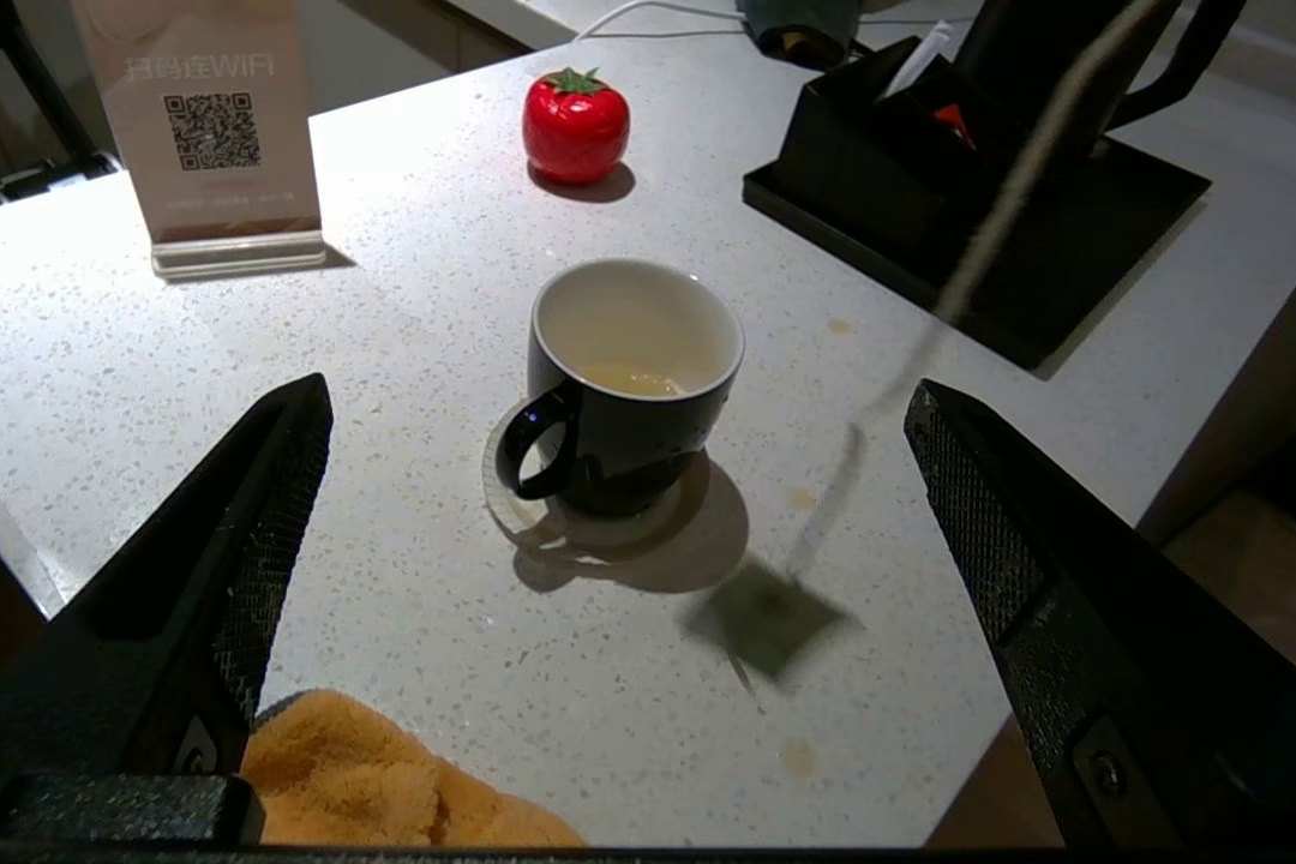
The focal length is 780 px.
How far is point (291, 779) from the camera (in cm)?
27.5
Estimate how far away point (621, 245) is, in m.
0.536
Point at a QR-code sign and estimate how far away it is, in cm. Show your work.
Location: (211, 118)
Endpoints: (173, 133), (256, 129)
Apparent size = √((256 - 173)² + (133 - 129)²) = 83 px
Actual size ≈ 4.4 cm
Depth = focal length · actual size / apparent size = 780 · 4.4 / 83 = 41.3 cm
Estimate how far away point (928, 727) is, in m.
0.332
